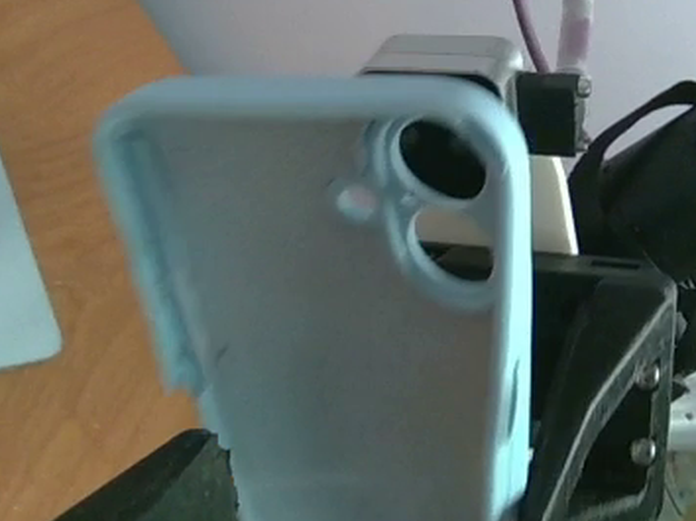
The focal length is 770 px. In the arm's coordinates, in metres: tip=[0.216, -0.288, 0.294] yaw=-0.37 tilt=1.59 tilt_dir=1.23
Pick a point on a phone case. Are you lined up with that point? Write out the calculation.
Phone case: at (331, 313)
Spot straight below the gripper: left of the picture
Offset right in the picture ≈ -0.011 m, after correcting for the viewing angle (in raw pixels, the point is right of the landing spot)
Offset up in the picture ≈ 0.040 m
Picture right, in the arm's axes = (cos(yaw), sin(yaw)) = (cos(-0.37), sin(-0.37)) = (0.932, -0.362)
Picture up, in the arm's axes = (-sin(yaw), cos(yaw)) = (0.362, 0.932)
Move = offset right × picture right + offset up × picture up = -0.011 × (0.932, -0.362) + 0.040 × (0.362, 0.932) = (0.004, 0.041) m
New position = tip + move = (0.216, -0.288) + (0.004, 0.041) = (0.220, -0.247) m
Distance to move = √(0.004² + 0.041²) = 0.041 m
Lined up (within 0.02 m)? 0.041 ≥ 0.02, so no
